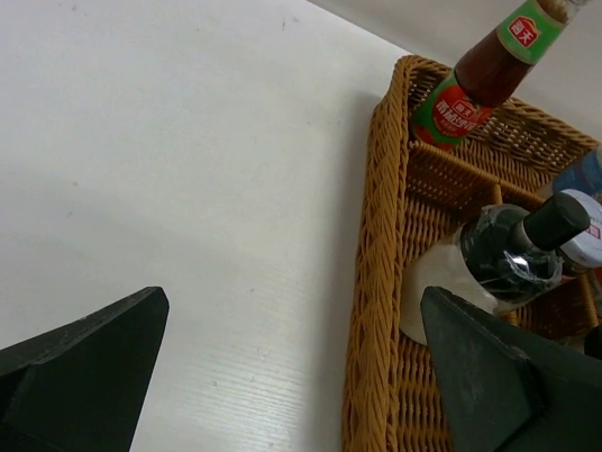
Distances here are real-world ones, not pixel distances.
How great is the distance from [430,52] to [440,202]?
276 mm

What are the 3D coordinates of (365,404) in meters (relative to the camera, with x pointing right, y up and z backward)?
(0.038, -0.104, -0.249)

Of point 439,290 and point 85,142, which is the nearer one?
point 439,290

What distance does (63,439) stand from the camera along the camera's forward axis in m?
0.088

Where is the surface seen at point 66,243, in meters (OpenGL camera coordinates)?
(-0.149, -0.011, -0.278)

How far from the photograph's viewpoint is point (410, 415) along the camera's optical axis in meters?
0.293

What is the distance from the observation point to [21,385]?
7.6 cm

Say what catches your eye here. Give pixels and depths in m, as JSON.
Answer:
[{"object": "dark-capped bottle", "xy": [517, 255], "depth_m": 0.242}, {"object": "red bottle", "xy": [483, 74], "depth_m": 0.355}]

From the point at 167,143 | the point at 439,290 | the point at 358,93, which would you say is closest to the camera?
the point at 439,290

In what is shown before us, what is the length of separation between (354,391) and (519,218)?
0.483 feet

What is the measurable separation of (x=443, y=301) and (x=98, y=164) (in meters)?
0.273

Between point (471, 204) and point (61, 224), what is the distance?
0.331 m

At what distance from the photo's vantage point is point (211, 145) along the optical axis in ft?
1.181

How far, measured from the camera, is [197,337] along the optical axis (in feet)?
0.909

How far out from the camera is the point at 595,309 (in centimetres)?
35.2

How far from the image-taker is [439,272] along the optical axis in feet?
0.925

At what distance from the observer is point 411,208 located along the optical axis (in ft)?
1.300
